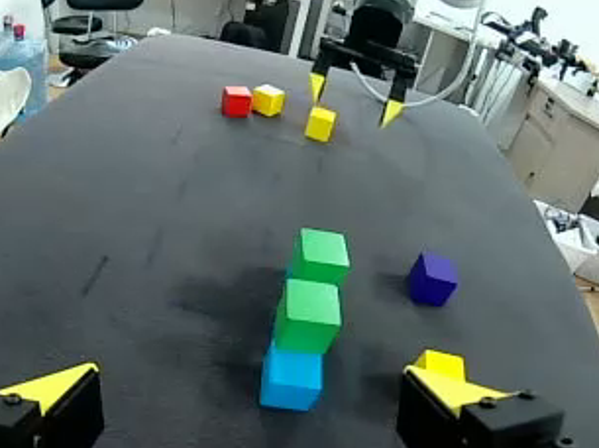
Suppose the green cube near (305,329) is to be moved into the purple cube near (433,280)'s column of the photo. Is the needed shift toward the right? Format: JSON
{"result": "yes"}

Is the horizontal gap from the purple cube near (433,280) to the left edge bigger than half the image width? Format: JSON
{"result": "yes"}

